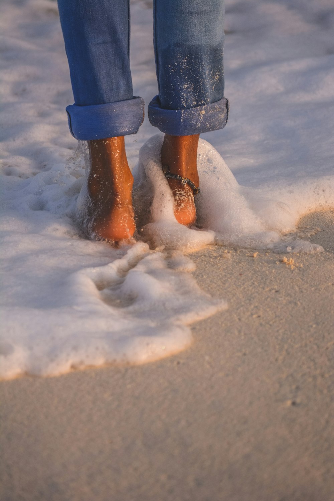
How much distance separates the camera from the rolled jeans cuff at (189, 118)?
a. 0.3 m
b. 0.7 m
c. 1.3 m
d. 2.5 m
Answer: c. 1.3 m
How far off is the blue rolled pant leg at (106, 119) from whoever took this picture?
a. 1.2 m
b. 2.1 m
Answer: a. 1.2 m
